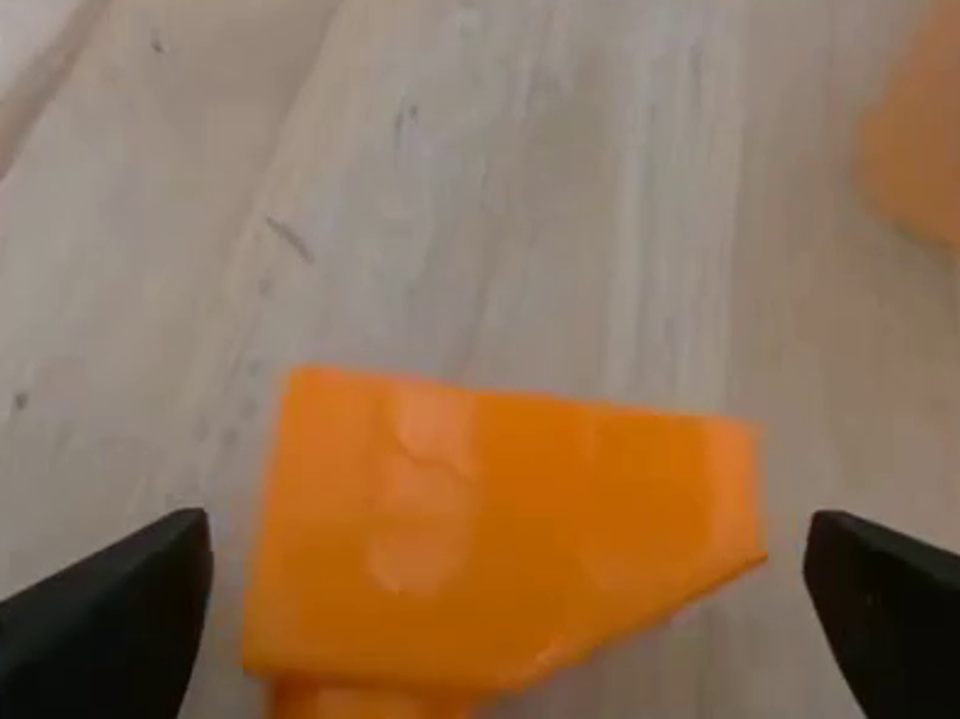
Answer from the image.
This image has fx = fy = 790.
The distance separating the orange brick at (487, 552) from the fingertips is 21 millimetres.
